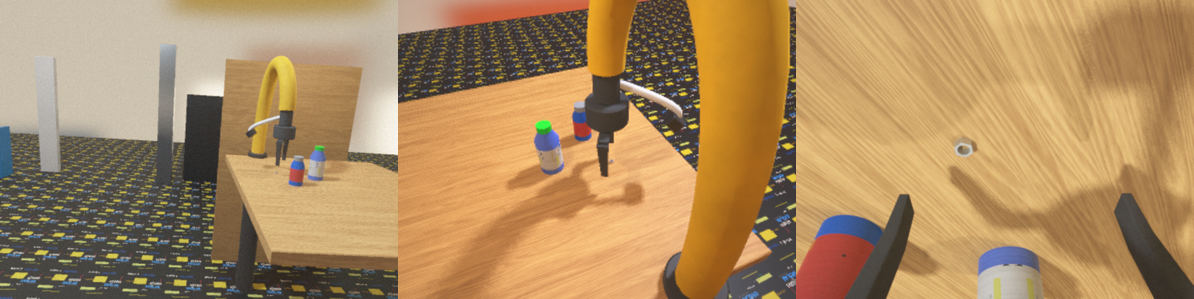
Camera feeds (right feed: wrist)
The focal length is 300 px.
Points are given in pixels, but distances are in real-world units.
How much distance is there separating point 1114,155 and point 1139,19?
0.077m

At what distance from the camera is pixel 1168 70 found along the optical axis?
13.9 centimetres

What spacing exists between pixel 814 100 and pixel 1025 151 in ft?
0.368

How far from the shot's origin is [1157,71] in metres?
0.139

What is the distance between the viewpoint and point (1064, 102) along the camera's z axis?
0.489ft

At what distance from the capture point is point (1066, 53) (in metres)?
0.132

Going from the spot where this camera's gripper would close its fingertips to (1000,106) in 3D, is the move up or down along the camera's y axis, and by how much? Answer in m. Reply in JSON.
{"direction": "up", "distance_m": 0.048}

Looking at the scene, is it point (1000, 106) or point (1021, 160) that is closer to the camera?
point (1000, 106)

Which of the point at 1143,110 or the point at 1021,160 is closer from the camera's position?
the point at 1143,110

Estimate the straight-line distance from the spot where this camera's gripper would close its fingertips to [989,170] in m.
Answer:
0.043

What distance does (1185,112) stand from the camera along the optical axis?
0.155m

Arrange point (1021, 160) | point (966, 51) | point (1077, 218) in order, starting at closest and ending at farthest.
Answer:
point (966, 51)
point (1021, 160)
point (1077, 218)

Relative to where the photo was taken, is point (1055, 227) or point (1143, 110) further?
point (1055, 227)

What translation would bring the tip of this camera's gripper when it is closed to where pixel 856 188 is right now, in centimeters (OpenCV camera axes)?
(-9.7, -0.1, 4.7)

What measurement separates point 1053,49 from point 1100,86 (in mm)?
31

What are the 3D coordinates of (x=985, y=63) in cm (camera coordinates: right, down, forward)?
(-0.4, -3.9, 13.5)

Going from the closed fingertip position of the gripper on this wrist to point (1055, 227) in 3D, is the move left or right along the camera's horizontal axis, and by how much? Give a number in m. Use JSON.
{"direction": "right", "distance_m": 0.036}

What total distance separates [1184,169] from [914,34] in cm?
17.3

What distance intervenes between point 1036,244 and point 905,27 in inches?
7.18

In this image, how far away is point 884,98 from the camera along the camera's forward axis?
146 millimetres

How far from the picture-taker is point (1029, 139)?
16.4 centimetres

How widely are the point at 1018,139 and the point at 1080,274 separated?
0.172 m

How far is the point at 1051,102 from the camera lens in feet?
0.489

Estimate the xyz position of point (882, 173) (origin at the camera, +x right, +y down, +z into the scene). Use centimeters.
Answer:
(-6.9, 1.5, 18.0)

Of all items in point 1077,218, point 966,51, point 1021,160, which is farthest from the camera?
point 1077,218

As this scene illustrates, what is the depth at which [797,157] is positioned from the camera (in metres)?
0.170

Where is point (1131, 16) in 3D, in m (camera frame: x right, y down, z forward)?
(0.057, -0.055, 0.122)
